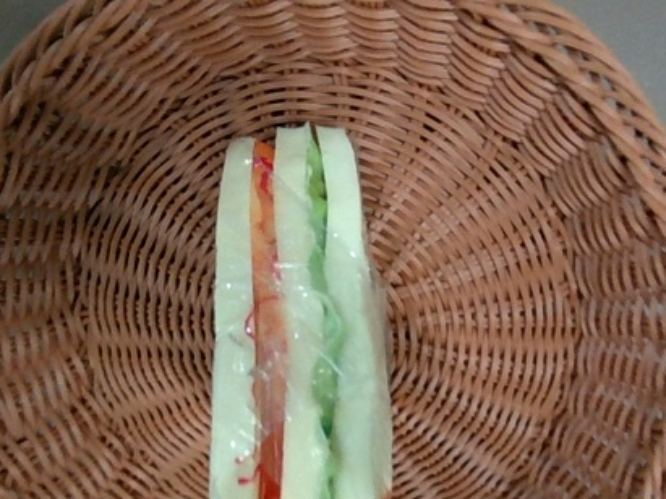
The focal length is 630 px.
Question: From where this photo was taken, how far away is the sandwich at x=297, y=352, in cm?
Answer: 18.7 cm

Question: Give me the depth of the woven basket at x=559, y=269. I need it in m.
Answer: 0.255 m

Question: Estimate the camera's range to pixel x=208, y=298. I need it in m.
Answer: 0.273 m

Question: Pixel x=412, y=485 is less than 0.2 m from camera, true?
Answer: Nope

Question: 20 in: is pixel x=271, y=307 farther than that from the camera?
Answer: Nope

